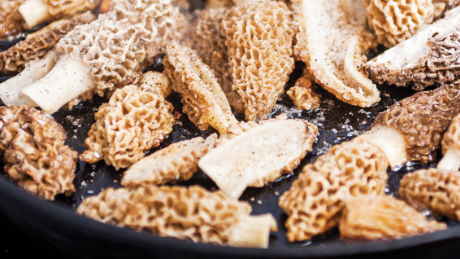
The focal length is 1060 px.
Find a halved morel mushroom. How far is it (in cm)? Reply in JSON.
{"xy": [180, 214], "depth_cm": 37.4}
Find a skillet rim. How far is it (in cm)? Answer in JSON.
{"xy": [273, 253], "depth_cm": 33.6}
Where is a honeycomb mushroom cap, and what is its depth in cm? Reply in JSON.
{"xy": [449, 47], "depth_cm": 44.5}
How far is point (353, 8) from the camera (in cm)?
48.4
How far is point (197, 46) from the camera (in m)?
0.47
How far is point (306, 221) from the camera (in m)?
0.39
